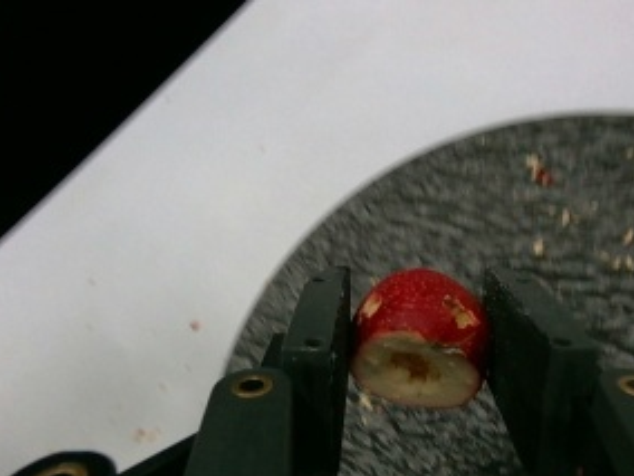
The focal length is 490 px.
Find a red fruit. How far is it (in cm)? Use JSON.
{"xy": [416, 365], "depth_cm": 9.3}
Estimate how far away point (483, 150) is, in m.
0.19
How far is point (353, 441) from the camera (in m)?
0.16
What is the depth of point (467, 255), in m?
0.18
